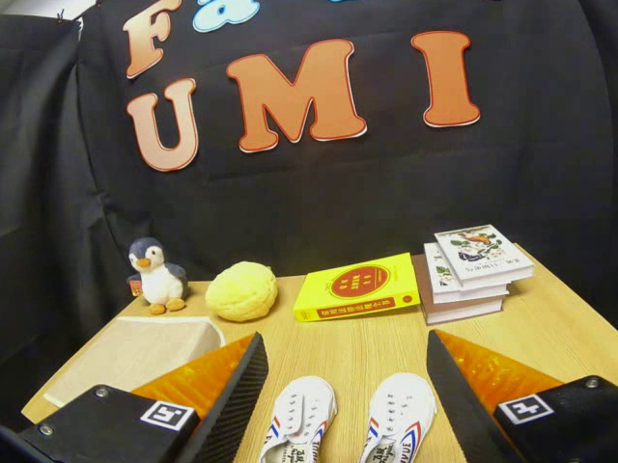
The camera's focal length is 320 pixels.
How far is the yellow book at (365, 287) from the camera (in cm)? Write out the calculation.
Actual size ≈ 24.4 cm
Opposite edges: (297, 301), (415, 277)
Apparent size = √((415 − 297)² + (301 − 277)²) = 120 px
Distance = focal length × actual size ÷ apparent size = 320 × 24.4 ÷ 120 = 65.1 cm
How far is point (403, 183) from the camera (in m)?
0.836
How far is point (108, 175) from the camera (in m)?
0.897
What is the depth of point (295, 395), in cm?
35.6
